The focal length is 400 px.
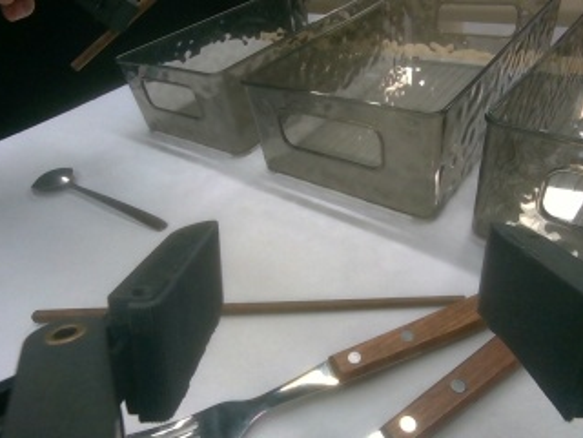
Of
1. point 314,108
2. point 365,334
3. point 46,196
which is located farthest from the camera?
point 46,196

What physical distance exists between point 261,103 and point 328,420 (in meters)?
0.207

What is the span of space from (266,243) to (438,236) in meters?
0.110

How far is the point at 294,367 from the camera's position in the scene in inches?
7.64

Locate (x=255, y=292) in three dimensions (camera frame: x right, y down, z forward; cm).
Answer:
(-2.1, 4.3, 23.5)

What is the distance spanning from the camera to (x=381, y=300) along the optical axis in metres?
0.211

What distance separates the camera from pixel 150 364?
2.70 inches

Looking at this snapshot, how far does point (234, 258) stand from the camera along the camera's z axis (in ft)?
0.856

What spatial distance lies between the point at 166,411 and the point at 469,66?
453 mm

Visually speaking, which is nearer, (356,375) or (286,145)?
(356,375)

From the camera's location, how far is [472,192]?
0.867 feet

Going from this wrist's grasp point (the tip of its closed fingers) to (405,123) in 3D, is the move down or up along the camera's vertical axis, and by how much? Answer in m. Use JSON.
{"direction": "up", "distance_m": 0.059}

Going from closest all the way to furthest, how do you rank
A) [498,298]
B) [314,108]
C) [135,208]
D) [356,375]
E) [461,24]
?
[498,298] → [356,375] → [314,108] → [135,208] → [461,24]

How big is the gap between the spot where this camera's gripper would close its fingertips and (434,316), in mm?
101

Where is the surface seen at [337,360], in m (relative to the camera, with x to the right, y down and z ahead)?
(0.021, 0.063, 0.177)

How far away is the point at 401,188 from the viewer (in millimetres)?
246

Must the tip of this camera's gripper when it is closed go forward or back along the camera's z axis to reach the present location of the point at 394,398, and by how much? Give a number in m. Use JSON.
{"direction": "forward", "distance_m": 0.062}

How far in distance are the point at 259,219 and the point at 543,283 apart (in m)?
0.225

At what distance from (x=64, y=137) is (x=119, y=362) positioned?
46.3 cm

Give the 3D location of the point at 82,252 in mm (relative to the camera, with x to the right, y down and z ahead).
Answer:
(-150, 24, 294)

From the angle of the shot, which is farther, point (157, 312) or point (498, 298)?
point (498, 298)

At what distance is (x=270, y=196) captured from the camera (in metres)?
0.306

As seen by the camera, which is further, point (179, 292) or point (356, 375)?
point (356, 375)

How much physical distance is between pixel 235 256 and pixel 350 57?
0.830ft

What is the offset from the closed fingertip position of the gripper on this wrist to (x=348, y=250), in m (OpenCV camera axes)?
(0.021, 0.013, 0.135)

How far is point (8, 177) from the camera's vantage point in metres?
0.404

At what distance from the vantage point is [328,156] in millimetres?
272
